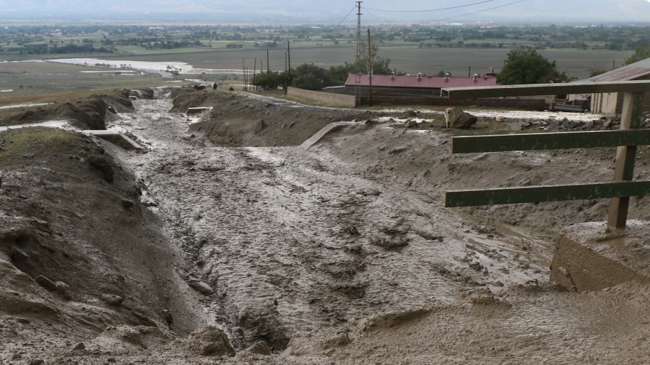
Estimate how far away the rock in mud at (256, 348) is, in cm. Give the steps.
Edge pixels: (246, 349), (270, 353)
Actual size ≈ 25.5 cm
Apparent size = √((270 - 246)² + (353 - 349)²) = 24 px
Focal length ≈ 550 px
Distance from the camera = focal length · actual size / apparent size = 550 · 25.5 / 24 = 584.4 cm
